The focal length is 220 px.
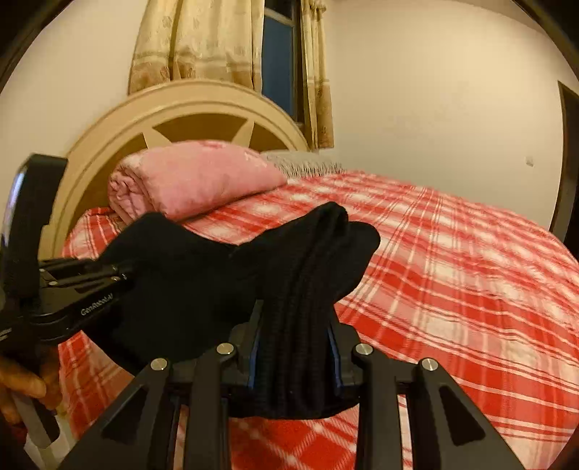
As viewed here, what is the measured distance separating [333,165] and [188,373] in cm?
122.3

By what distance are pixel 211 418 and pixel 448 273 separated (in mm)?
429

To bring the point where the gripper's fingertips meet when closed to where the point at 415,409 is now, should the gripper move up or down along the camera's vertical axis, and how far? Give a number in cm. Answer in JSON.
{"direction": "down", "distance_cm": 1.7}

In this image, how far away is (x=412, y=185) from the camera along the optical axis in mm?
1004

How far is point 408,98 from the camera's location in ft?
3.807

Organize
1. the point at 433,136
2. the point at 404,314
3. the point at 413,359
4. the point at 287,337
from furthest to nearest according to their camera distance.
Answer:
1. the point at 433,136
2. the point at 404,314
3. the point at 413,359
4. the point at 287,337

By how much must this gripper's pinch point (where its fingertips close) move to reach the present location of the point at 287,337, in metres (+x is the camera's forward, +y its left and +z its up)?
(-0.040, 0.003, -0.001)

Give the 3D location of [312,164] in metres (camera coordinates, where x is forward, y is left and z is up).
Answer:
(1.054, -0.102, 0.421)

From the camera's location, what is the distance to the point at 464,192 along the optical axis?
4.066 feet

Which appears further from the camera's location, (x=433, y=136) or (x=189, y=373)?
(x=433, y=136)

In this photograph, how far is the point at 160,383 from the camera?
0.052 metres

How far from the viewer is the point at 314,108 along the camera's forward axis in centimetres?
142.1

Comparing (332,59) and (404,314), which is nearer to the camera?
(404,314)

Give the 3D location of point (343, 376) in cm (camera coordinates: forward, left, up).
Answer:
(6.3, -1.7, -4.2)

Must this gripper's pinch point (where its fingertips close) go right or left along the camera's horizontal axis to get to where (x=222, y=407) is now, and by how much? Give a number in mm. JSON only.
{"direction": "left", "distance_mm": 20}

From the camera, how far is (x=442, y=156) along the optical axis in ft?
4.031

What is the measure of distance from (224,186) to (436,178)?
147.4 centimetres

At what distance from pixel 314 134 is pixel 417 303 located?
153.0 cm

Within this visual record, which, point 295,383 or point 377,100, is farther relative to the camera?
point 377,100

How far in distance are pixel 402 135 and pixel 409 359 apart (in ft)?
5.233

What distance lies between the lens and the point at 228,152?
0.635 meters

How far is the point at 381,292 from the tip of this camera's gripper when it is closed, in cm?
21.5

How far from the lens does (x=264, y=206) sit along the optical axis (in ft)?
1.972

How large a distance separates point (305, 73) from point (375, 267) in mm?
1621

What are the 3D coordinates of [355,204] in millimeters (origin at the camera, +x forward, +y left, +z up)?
(640, -190, 132)

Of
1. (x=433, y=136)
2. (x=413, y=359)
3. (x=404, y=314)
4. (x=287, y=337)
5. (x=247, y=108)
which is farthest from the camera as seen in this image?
(x=433, y=136)

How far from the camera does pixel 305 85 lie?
1.330 meters
